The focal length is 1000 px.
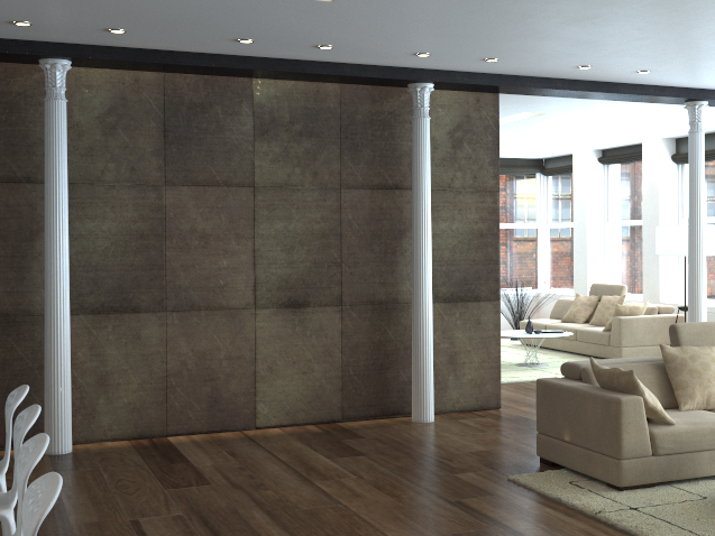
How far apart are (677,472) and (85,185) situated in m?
4.81

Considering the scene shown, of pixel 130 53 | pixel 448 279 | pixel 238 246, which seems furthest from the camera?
pixel 448 279

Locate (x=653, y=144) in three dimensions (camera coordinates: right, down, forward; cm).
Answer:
(420, -176, 1384)

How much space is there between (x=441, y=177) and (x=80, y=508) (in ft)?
14.3

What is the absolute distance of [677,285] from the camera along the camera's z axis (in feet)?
45.5

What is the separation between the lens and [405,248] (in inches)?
344

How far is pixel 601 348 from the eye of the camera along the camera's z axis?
12.6m

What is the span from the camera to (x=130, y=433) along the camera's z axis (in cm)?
797

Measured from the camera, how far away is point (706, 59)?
7.83 meters

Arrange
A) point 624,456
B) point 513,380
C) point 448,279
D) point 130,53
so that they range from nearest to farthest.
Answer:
point 624,456 < point 130,53 < point 448,279 < point 513,380

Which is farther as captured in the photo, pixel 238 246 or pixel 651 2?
pixel 238 246

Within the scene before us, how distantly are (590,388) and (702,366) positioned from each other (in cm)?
93

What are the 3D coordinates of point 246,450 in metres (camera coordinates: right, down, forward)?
(-0.82, 1.35, 7.49)

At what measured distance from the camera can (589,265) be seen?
15.5 m

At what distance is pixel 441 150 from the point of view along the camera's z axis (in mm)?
8836

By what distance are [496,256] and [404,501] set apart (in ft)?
11.9

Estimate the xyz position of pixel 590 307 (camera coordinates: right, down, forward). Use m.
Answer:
(3.26, 0.56, 13.75)

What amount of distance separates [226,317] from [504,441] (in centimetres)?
245

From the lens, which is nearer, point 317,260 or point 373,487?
point 373,487

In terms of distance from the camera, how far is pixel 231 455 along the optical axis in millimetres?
7308

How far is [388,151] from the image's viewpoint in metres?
8.66

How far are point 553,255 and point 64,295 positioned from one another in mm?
11079
